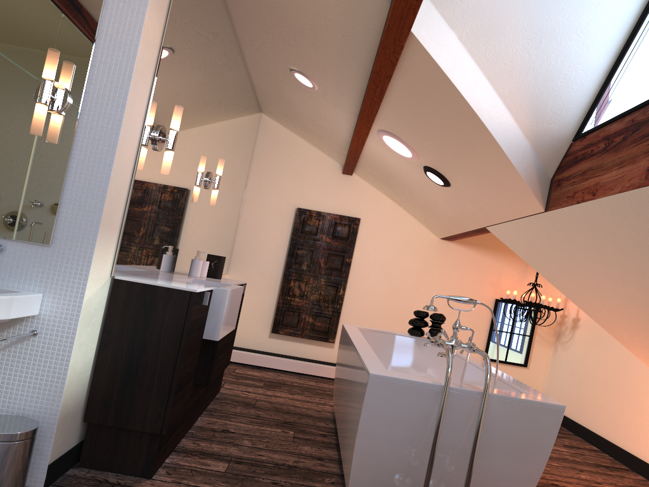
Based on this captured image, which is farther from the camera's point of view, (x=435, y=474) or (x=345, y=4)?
(x=345, y=4)

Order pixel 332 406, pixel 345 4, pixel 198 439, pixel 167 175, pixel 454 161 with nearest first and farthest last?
pixel 345 4
pixel 167 175
pixel 198 439
pixel 454 161
pixel 332 406

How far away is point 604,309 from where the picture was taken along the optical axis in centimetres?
302

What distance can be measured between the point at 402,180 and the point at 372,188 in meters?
1.00

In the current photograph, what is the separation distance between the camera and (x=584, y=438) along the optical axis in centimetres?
474

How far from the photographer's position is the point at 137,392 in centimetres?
245

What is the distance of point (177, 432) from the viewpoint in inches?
113

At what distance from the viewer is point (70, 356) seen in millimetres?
2199

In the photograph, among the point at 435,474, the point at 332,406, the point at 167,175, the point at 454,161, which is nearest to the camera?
the point at 435,474

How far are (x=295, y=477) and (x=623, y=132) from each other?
2210 millimetres

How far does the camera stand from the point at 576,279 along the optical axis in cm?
316

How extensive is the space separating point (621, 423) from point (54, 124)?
432 cm

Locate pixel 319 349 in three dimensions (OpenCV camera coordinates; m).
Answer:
(-0.05, 0.85, 5.69)

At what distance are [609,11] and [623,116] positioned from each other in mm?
484

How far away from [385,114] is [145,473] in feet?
7.96

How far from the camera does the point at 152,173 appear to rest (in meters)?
2.67

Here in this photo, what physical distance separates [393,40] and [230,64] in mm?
1775

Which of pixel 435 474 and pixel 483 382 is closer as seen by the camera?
pixel 435 474

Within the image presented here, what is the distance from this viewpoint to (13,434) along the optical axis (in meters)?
1.98

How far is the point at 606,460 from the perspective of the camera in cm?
420

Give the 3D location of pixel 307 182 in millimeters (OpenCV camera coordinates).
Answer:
(-171, -849, 5705)

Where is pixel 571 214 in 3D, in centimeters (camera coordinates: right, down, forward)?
(125, -26, 284)

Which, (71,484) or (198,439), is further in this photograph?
(198,439)
